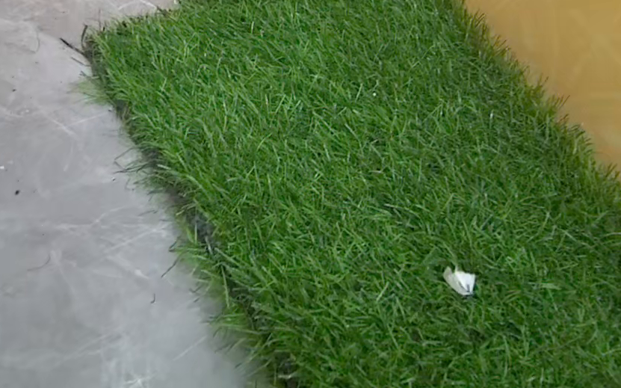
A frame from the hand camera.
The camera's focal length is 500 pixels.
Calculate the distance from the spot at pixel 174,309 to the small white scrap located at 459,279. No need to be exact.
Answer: 138 mm
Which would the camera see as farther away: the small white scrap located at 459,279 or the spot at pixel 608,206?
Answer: The spot at pixel 608,206
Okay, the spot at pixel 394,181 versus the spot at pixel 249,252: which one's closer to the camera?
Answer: The spot at pixel 249,252
